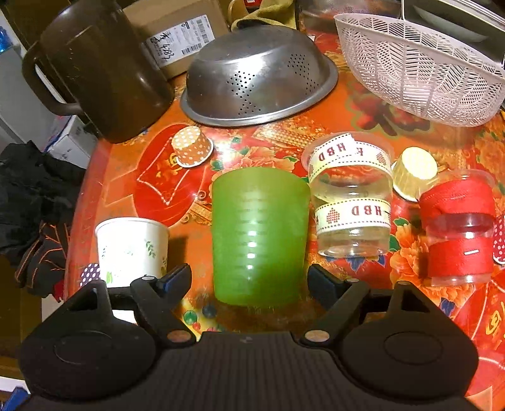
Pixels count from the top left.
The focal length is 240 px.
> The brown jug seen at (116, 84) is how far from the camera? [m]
It's about 0.284 meters away.
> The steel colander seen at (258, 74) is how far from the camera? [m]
It's about 0.263 meters away.
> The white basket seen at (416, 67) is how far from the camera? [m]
It's about 0.146 meters away.
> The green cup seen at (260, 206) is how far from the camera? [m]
It's about 0.147 meters away.
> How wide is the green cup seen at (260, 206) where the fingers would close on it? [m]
roughly 0.065 meters
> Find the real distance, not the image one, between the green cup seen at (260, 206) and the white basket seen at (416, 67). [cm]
Roughly 19.6 centimeters.
